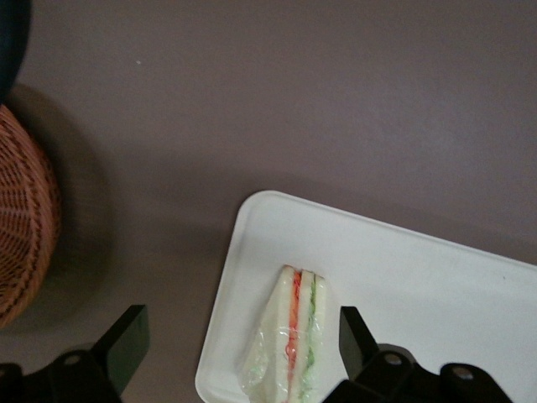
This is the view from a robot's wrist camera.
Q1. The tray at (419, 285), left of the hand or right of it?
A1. right

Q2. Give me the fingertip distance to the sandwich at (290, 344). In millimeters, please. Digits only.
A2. 176

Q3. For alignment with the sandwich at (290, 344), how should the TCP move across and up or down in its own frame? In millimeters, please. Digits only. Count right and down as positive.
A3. 32, 106

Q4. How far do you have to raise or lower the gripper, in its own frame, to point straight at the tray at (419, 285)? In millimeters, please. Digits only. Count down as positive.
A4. 61

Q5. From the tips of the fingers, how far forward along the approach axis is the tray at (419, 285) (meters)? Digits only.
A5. 0.169

